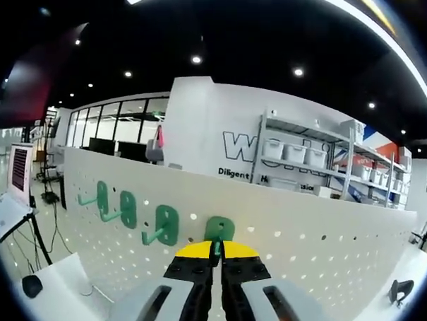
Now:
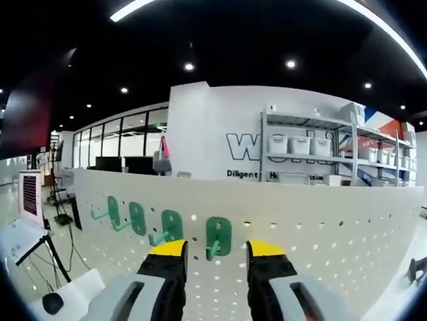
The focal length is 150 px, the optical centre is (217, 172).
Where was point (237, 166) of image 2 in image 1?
[229, 165]
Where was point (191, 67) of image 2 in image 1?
[198, 60]
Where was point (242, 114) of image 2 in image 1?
[242, 115]
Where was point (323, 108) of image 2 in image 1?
[323, 120]
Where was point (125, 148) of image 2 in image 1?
[121, 132]
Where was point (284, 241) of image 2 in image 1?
[284, 250]
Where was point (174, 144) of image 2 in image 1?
[170, 135]
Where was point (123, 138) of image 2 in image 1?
[119, 122]
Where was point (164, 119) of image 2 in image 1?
[162, 108]
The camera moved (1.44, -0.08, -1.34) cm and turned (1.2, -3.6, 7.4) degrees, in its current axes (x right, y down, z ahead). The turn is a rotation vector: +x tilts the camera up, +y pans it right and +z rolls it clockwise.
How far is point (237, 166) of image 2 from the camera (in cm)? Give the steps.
Same point in image 1: (229, 165)
Lens distortion: small
With the camera's turn undone = (229, 165) rotated by (-1.2, 3.6, -7.4) degrees = (238, 166)
Parallax in x = 238 − 237 = 1 px, too small to triangulate
Depth by eye ≈ 255.1 cm
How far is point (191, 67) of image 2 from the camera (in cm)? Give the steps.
Same point in image 1: (198, 60)
Lens distortion: too large to triangulate
Depth by eye ≈ 194.2 cm
